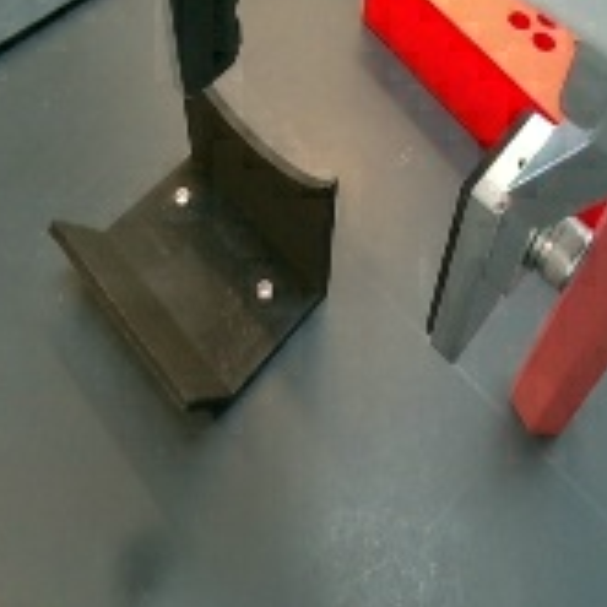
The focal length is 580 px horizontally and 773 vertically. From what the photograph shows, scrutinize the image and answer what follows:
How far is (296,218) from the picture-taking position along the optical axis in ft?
1.05

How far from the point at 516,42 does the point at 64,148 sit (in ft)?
1.02

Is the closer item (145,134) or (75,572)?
(75,572)

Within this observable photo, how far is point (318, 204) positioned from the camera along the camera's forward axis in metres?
0.30

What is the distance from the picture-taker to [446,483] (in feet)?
0.99

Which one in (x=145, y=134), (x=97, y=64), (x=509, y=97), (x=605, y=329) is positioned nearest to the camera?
(x=605, y=329)

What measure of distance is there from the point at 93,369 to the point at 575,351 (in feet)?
0.82

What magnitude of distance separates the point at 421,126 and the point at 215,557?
0.857 ft

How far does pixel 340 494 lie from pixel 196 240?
14.5 cm

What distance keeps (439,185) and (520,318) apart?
87mm

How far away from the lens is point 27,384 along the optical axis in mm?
318

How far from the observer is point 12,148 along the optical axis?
393 millimetres

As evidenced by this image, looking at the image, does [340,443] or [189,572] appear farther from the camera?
[340,443]

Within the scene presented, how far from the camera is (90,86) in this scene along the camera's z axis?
1.381 ft

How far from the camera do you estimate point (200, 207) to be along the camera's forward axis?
1.198 feet

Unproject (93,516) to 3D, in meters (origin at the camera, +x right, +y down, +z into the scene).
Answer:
(-0.106, 0.081, 0.288)

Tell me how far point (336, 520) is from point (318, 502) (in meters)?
0.01

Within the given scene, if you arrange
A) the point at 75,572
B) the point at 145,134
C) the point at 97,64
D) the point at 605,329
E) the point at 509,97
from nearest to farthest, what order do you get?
the point at 605,329, the point at 75,572, the point at 509,97, the point at 145,134, the point at 97,64

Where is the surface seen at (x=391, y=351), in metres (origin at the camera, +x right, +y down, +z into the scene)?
(0.051, 0.021, 0.333)

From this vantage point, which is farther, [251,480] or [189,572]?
[251,480]

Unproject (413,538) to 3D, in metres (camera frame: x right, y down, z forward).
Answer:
(0.055, 0.088, 0.289)

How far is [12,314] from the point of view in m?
0.34

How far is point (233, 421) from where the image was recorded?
31.2cm
